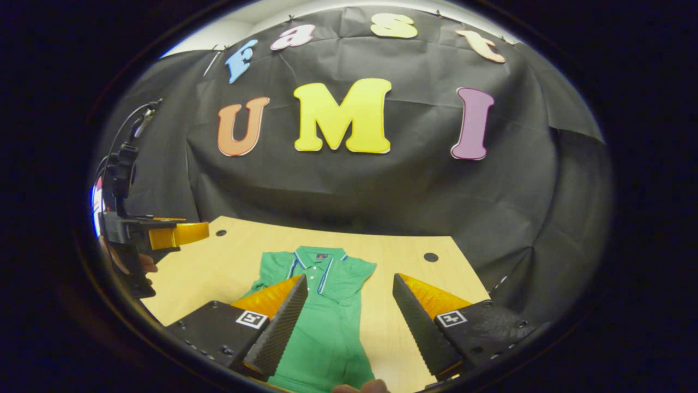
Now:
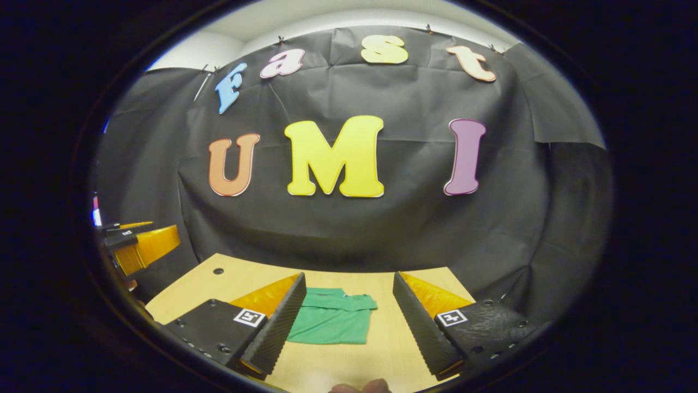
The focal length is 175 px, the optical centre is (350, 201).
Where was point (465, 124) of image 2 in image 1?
[473, 93]
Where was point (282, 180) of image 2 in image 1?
[289, 138]
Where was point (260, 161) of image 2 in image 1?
[268, 121]
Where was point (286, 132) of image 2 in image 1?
[295, 93]
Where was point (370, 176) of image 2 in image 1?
[377, 133]
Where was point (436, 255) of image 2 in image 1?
[441, 222]
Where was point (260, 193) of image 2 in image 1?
[268, 151]
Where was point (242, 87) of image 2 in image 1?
[253, 59]
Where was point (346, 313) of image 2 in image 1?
[344, 271]
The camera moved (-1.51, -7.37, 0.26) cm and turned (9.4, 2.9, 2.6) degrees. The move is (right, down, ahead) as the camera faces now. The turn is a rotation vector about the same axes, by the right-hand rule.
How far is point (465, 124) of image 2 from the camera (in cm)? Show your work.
Match in image 1: (473, 93)
Lens distortion: too large to triangulate
Estimated depth ~ 48.6 cm
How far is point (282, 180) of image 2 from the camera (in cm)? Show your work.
Match in image 1: (289, 138)
Lens distortion: too large to triangulate
Estimated depth ~ 62.0 cm
